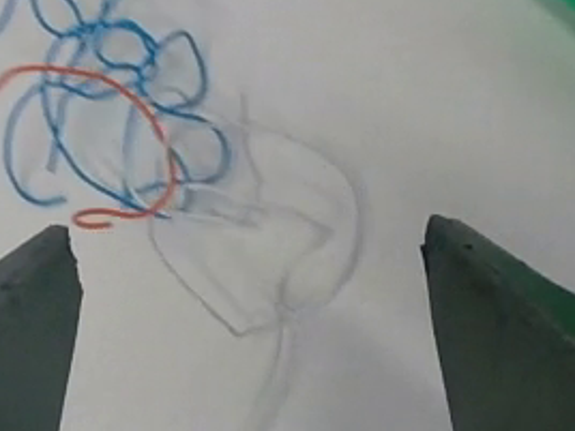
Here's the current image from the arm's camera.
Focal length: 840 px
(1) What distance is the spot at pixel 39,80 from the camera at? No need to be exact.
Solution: Looks like 0.35m.
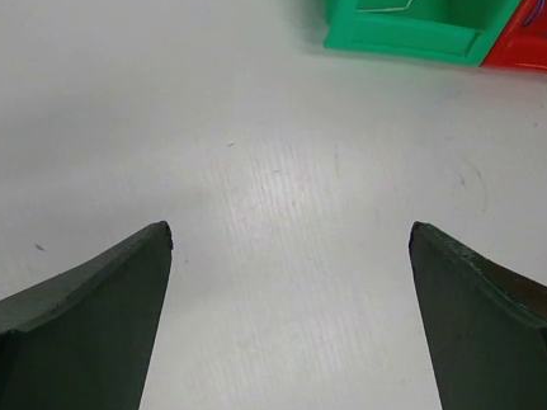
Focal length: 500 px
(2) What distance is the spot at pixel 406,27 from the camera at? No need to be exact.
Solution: Looks like 0.32m.
